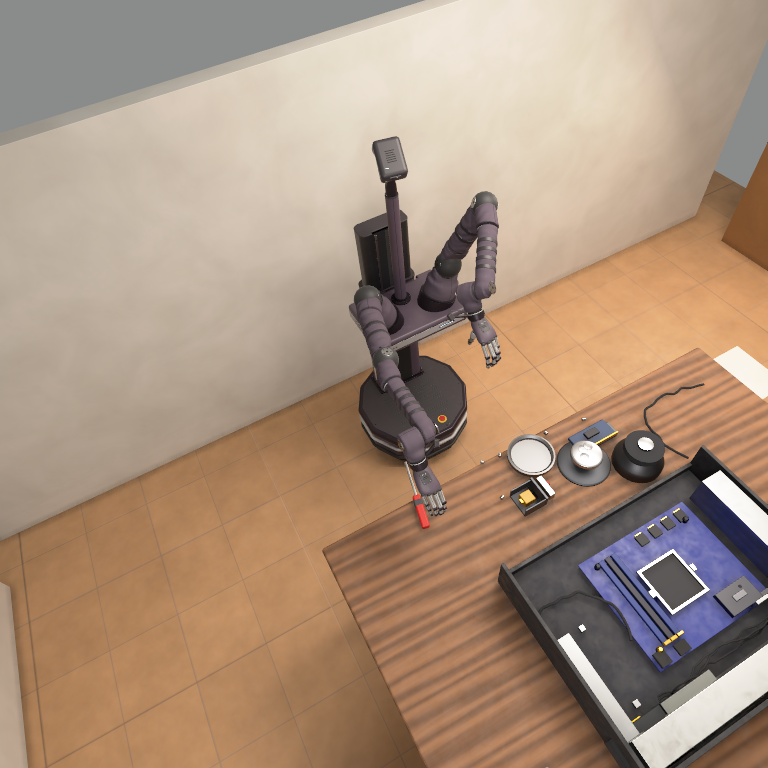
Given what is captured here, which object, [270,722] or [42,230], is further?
[270,722]

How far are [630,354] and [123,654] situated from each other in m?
3.218

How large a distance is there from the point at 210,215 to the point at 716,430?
7.434ft

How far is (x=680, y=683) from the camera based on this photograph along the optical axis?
5.759 feet

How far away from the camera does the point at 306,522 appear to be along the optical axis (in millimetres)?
2993

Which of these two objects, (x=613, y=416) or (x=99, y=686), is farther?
(x=99, y=686)

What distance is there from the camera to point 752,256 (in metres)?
3.849

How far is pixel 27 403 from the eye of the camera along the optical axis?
101.10 inches

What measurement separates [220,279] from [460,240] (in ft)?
3.680

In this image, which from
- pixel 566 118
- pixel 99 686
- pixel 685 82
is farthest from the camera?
pixel 685 82

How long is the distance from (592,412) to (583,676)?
1076 mm

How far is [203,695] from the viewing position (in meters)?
2.530

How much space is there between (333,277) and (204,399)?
38.40 inches

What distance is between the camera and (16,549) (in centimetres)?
305.1

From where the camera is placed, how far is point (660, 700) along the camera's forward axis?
1733mm

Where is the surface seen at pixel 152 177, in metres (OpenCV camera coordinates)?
(-0.880, -0.785, 2.143)

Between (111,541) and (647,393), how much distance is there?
278.6cm

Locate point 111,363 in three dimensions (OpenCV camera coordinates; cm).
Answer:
(-127.3, -9.6, 263.6)

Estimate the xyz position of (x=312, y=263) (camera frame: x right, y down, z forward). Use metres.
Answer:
(-0.354, -0.597, 2.794)

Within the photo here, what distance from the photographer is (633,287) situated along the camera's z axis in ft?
12.521

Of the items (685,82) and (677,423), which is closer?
(677,423)

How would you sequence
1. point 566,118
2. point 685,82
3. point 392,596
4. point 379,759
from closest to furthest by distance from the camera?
point 392,596, point 379,759, point 566,118, point 685,82

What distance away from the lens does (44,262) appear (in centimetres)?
217.0
